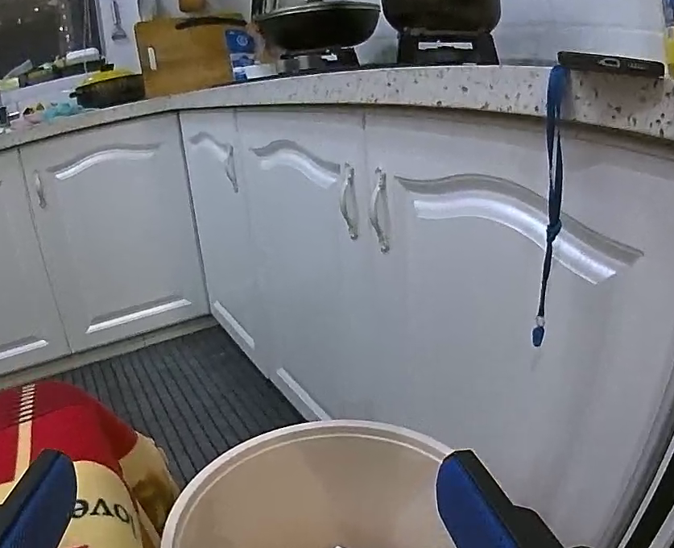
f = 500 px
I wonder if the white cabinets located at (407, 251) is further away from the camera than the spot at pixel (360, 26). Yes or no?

no

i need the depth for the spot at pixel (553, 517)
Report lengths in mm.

463 mm

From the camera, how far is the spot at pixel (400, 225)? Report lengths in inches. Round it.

24 in

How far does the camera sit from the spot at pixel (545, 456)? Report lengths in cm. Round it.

47 cm

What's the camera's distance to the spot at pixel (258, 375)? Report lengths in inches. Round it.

52 in

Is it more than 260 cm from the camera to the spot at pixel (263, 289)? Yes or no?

no

